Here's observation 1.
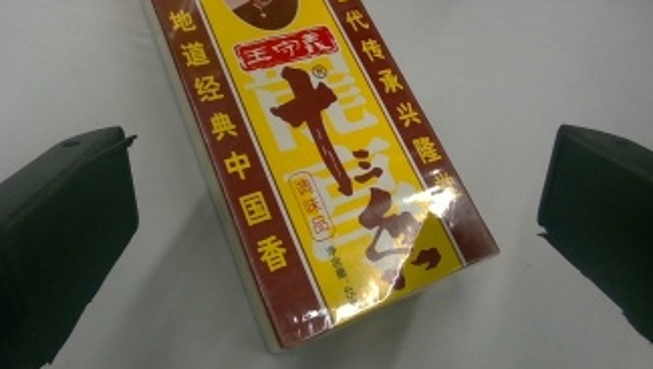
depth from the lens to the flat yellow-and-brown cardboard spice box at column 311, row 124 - 108 mm
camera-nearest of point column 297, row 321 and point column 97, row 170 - point column 97, row 170
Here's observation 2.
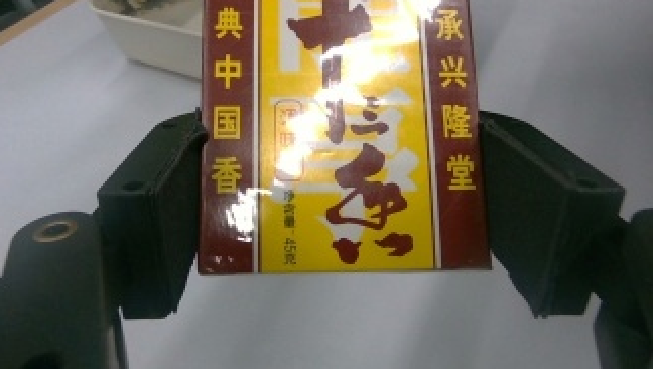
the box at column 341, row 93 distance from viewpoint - 87 mm
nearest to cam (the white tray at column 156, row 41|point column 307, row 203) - point column 307, row 203
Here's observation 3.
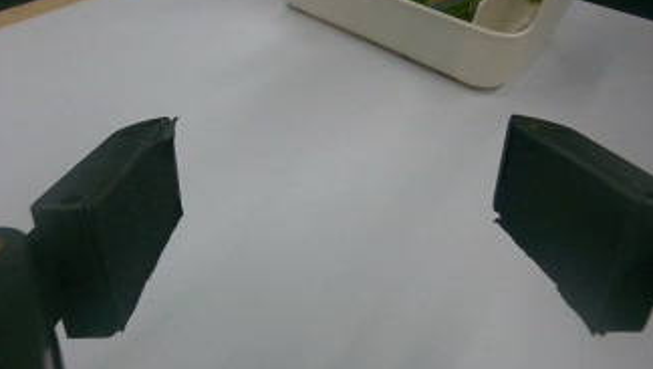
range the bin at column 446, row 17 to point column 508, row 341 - 206 mm
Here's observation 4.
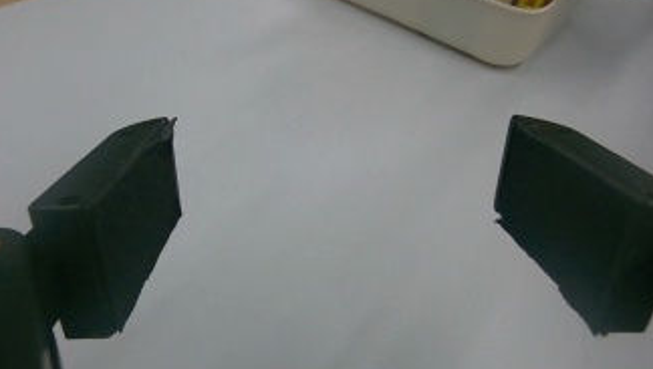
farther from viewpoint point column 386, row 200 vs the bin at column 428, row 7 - the bin at column 428, row 7
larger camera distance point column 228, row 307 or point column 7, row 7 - point column 7, row 7
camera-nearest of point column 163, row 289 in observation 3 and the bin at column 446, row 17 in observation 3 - point column 163, row 289 in observation 3
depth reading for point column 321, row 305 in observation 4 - 193 mm
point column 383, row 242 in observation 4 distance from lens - 216 mm
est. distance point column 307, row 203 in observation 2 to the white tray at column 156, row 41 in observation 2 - 259 mm
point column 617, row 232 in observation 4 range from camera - 76 mm
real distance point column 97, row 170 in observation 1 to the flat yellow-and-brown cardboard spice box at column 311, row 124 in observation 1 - 52 mm
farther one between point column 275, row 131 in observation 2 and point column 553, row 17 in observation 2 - point column 553, row 17 in observation 2
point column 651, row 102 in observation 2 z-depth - 260 mm
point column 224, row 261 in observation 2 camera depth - 80 mm
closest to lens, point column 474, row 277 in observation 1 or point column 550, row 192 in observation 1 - point column 550, row 192 in observation 1
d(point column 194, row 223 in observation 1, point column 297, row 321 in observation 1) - 43 mm
